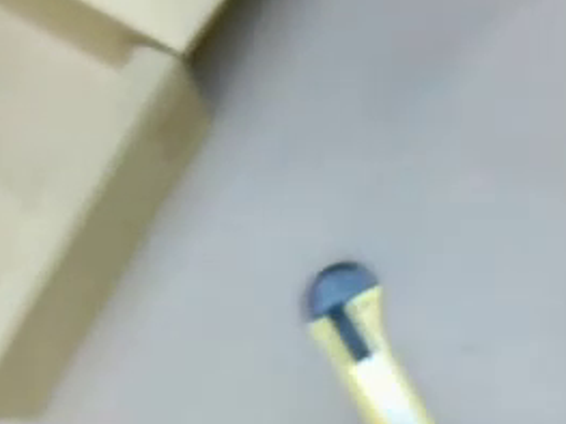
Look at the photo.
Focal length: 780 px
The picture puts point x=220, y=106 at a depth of 15.8 in.
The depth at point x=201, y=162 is 15.7 in.
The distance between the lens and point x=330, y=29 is 16.0 in.
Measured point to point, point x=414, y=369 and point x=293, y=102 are 5.8 in apart.
